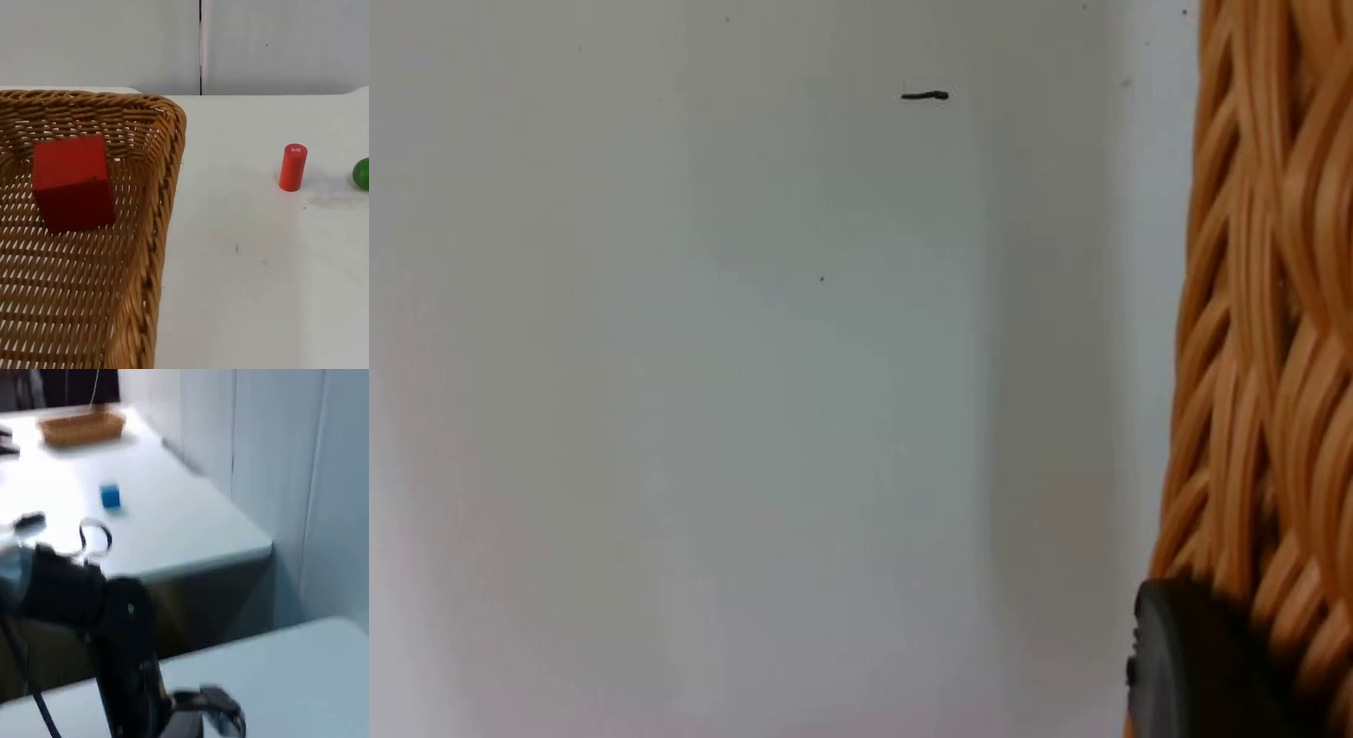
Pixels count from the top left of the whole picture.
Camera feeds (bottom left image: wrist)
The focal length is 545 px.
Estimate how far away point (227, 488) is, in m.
1.543
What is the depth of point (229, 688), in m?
0.925
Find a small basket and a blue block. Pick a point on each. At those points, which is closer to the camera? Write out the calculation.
Small basket: pixel (82, 426), depth ≈ 210.2 cm
Blue block: pixel (109, 494), depth ≈ 151.4 cm
Compare the depths: 151.4 < 210.2
Closer to the camera: blue block
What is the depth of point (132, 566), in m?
1.258
